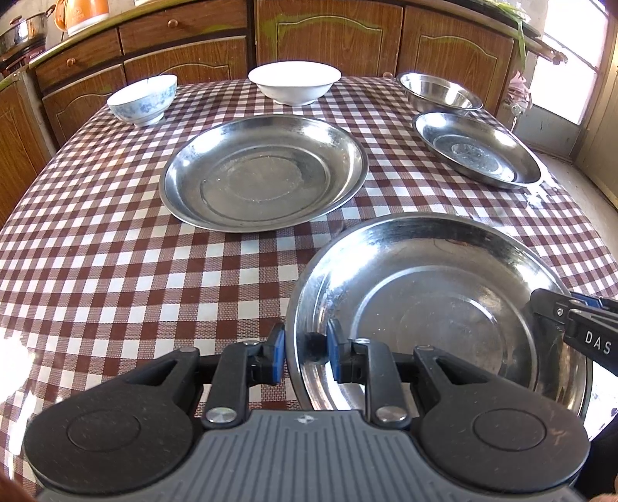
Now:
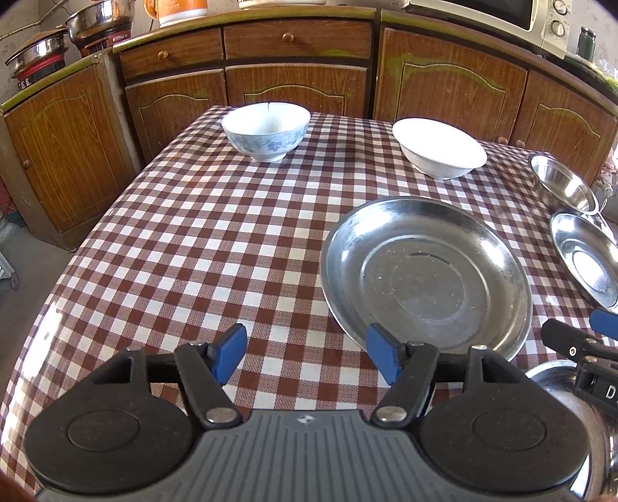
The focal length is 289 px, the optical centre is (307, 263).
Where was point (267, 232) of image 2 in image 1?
[136, 170]
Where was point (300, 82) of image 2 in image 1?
[188, 61]
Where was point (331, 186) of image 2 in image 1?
[193, 129]
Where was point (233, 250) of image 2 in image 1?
[108, 189]
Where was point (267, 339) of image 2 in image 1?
[122, 240]
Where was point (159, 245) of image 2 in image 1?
[59, 202]
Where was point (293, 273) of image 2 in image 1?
[149, 192]
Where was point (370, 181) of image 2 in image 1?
[228, 118]
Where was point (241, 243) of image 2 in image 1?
[116, 182]
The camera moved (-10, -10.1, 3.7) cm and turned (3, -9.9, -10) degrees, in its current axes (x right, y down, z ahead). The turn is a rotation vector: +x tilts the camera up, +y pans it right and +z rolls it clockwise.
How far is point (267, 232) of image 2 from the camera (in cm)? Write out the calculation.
Match in image 1: (136, 170)
Lens distortion: too large to triangulate
Depth by eye ≈ 31.6 cm
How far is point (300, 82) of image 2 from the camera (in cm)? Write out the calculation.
Match in image 1: (188, 61)
Lens distortion: too large to triangulate
Depth by eye ≈ 61.8 cm
